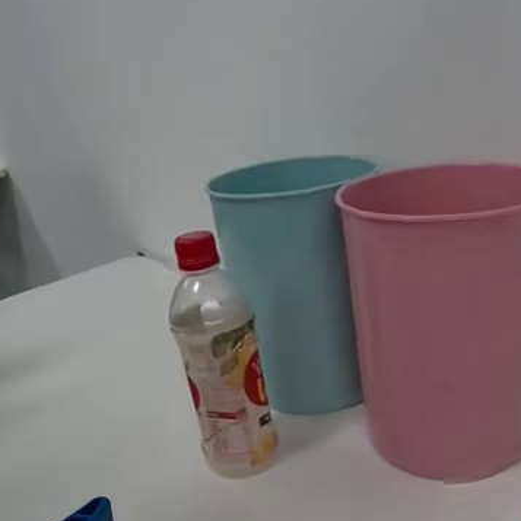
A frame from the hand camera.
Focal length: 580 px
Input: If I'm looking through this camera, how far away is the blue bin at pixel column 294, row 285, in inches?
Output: 19.9 in
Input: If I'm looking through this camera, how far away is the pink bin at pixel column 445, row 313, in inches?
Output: 15.7 in
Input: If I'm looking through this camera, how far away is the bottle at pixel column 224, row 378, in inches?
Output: 17.8 in
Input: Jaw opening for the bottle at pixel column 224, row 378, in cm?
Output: 6.0 cm
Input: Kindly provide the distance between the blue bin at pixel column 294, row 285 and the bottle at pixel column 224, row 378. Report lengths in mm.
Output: 108 mm
